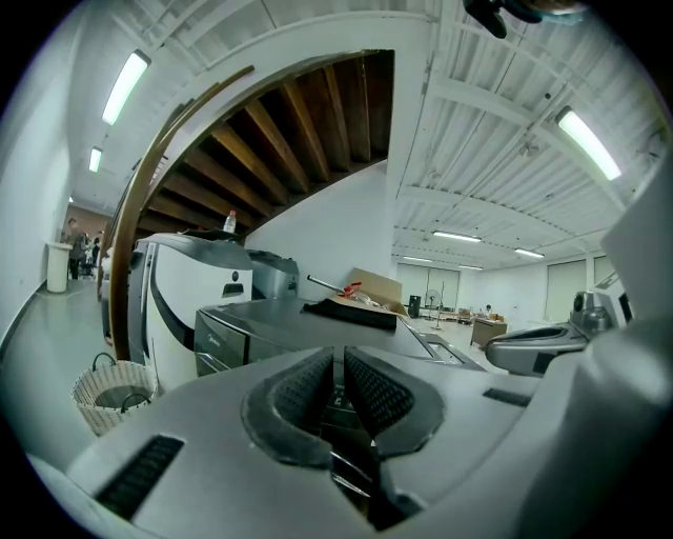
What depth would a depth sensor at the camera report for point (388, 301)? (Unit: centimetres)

The estimated depth of point (388, 301) from the camera is 149 centimeters.

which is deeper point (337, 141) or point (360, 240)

Of point (337, 141) and point (360, 240), the more remote from the camera is point (360, 240).

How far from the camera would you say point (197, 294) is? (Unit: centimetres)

Point (197, 294) appears at a camera distance of 53 centimeters.

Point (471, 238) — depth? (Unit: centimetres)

Point (471, 238) appears at a camera distance of 329 centimeters.

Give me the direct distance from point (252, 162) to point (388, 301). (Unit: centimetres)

The actual distance between point (252, 162) and point (388, 301) is close to 176 centimeters.

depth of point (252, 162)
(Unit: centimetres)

Point (252, 162) is at a depth of 110 centimeters.

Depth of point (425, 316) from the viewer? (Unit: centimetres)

Point (425, 316) is at a depth of 490 centimeters.

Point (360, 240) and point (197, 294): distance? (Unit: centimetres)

The straight-line distance between point (360, 240) and point (197, 294) is 154 centimeters.

